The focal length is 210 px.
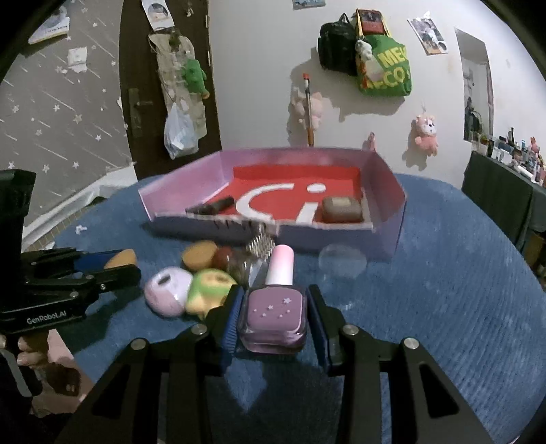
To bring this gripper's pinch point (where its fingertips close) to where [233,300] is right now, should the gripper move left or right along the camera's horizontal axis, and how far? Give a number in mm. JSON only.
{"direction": "left", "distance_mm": 21}

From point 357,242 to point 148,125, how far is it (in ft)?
3.532

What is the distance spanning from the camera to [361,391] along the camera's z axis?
46 mm

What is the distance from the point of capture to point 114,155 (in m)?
0.607

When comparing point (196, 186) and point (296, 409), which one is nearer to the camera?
point (296, 409)

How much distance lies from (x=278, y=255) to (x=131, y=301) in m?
0.156

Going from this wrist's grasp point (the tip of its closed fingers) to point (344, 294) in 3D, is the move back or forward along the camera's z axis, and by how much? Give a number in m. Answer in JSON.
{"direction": "forward", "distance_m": 0.030}

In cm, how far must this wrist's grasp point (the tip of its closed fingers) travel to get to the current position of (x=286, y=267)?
1.9

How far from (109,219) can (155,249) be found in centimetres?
24.6

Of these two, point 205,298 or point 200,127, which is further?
point 200,127

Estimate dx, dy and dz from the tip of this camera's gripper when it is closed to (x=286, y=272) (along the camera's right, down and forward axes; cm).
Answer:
(0.7, -1.4, 0.2)

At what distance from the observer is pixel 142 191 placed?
24.6cm

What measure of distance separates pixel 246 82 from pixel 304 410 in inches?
61.42

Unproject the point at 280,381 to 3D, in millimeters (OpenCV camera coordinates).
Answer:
(4, 88, 105)

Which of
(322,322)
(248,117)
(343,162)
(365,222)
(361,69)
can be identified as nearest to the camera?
(322,322)

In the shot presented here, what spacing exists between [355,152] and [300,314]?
322 millimetres

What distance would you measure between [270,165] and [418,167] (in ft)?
4.028

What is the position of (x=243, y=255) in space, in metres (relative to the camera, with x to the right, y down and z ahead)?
(-0.026, 0.016, 0.178)

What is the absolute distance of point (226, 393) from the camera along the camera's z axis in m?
0.099

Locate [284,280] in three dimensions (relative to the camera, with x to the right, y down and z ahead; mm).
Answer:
(7, 26, 125)

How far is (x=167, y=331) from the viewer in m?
0.139

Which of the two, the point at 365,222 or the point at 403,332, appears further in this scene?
the point at 365,222

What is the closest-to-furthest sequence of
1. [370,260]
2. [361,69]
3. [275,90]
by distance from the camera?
[370,260]
[361,69]
[275,90]

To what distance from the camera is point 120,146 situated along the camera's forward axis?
627 millimetres

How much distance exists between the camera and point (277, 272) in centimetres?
13.0

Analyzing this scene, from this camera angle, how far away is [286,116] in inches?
47.46

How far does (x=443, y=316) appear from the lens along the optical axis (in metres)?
0.117
